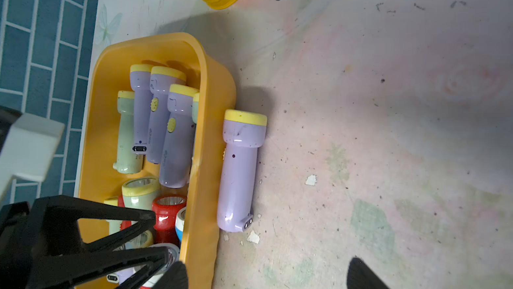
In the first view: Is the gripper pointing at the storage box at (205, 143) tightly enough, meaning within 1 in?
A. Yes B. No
B. No
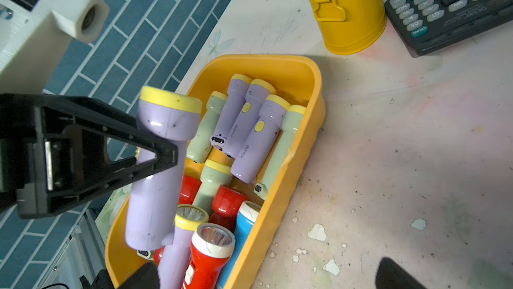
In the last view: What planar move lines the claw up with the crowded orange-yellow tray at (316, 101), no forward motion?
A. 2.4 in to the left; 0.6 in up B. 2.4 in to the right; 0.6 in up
B. 2.4 in to the right; 0.6 in up
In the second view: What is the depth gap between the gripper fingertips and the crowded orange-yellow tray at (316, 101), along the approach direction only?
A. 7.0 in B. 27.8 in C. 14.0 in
A. 7.0 in
